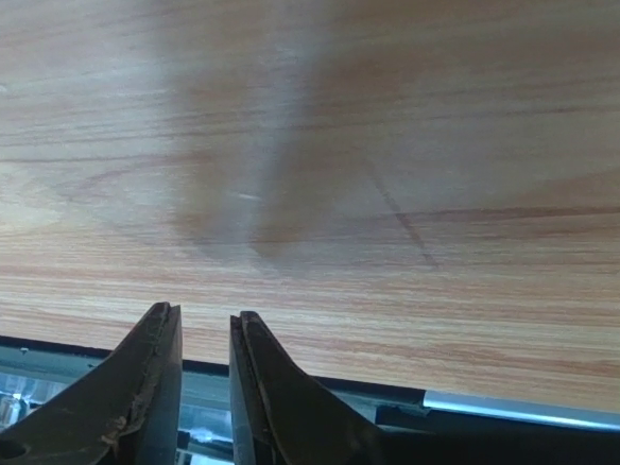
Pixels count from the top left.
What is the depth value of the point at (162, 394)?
10.9 centimetres.

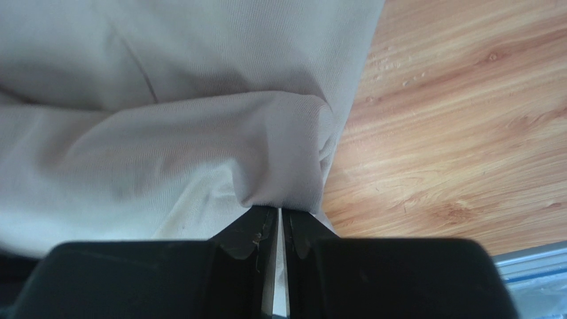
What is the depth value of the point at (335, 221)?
23.0 centimetres.

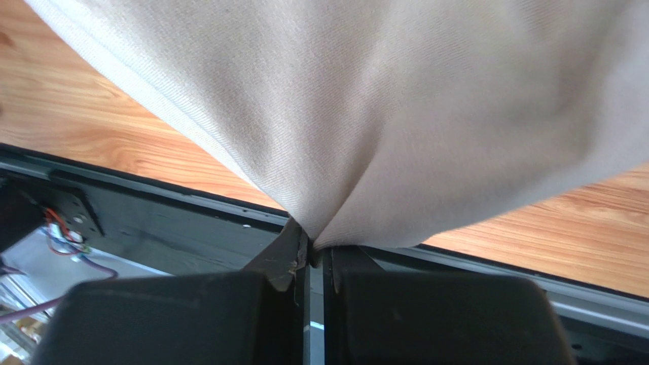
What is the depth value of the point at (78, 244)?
42.2 centimetres.

